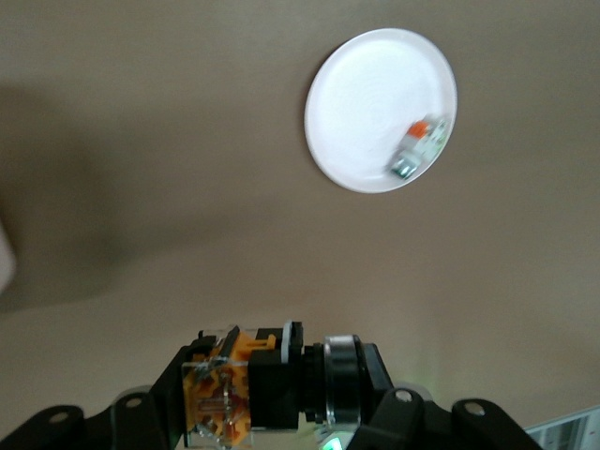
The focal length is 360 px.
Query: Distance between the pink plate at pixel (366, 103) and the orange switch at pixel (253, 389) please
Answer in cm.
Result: 37.5 cm
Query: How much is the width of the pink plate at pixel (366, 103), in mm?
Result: 189 mm
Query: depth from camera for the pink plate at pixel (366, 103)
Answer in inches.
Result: 16.8 in
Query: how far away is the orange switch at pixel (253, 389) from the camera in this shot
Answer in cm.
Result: 12.1 cm
